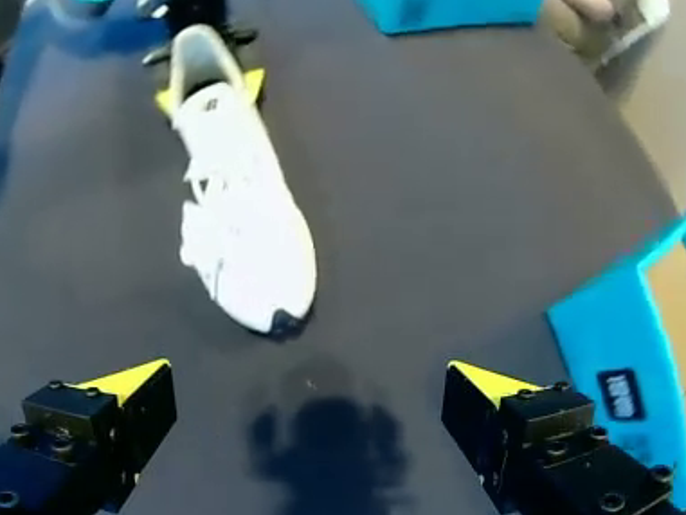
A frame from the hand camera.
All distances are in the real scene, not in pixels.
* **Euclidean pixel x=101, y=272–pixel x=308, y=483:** 0.290 metres.
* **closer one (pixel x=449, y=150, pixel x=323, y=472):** Pixel x=323, y=472.
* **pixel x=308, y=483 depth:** 0.291 metres.
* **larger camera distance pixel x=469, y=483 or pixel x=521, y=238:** Pixel x=521, y=238.
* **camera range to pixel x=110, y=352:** 0.312 metres.
